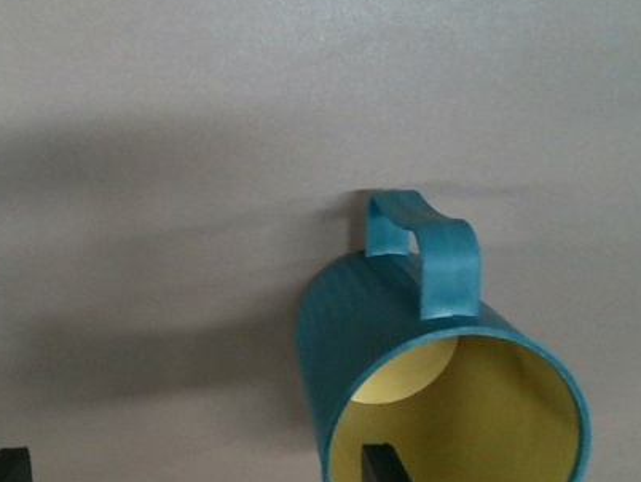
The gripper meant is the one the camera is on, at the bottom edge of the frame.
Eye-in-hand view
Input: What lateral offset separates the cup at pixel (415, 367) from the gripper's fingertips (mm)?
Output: right: 88 mm
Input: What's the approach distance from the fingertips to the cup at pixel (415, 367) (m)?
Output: roughly 0.102 m
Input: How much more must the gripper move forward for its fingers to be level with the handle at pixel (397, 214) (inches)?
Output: roughly 2.1 in
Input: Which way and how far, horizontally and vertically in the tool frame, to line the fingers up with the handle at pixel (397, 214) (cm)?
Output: right: 6.5 cm / up: 6.0 cm
